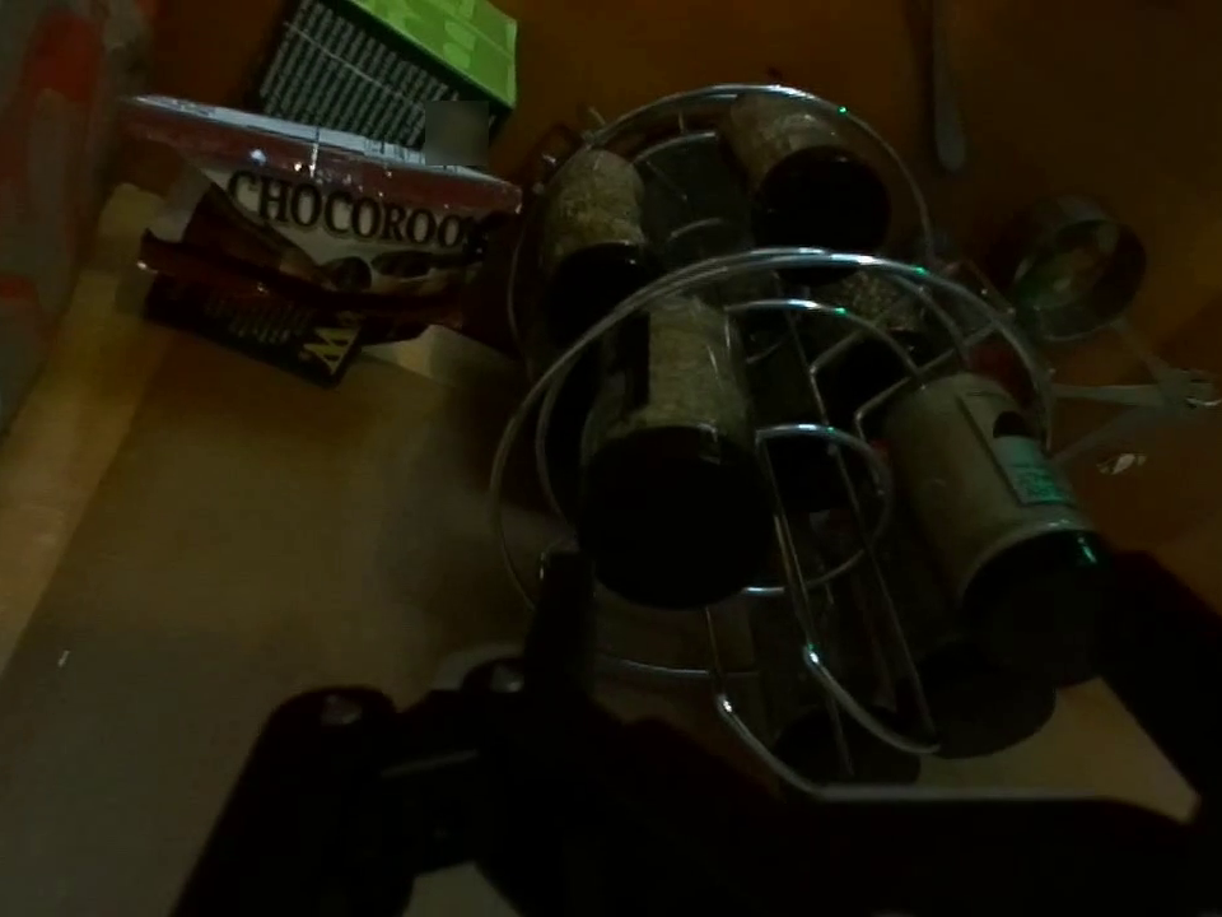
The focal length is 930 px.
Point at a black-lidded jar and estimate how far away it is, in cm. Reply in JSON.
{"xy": [675, 520], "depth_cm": 21.3}
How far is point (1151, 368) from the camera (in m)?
0.45
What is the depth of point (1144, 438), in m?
0.52
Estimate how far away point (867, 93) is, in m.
0.38
